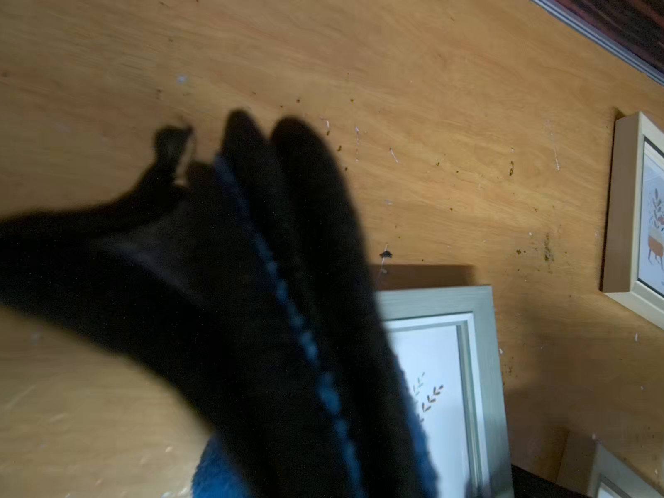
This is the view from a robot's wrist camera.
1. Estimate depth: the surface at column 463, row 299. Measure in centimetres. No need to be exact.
about 19 centimetres
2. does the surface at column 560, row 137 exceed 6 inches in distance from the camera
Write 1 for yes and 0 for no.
1
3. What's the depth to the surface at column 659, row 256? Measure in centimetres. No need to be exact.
about 29 centimetres
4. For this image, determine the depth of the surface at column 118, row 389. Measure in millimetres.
about 134 millimetres
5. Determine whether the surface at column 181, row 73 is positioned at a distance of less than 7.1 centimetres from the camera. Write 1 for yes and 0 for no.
0
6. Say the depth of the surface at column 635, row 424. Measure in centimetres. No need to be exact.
about 27 centimetres
